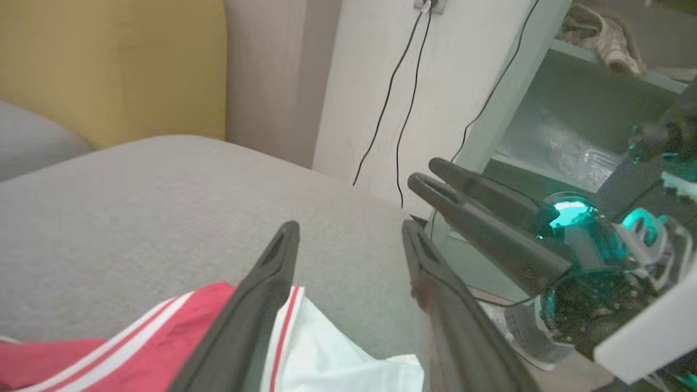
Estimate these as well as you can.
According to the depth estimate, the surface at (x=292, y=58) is 64 cm from the camera.
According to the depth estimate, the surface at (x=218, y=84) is 68 cm from the camera.
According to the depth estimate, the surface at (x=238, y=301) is 7 cm from the camera.
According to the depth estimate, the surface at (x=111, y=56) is 44 cm from the camera.
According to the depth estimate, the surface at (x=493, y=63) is 75 cm from the camera.
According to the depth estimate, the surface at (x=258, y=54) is 65 cm from the camera.
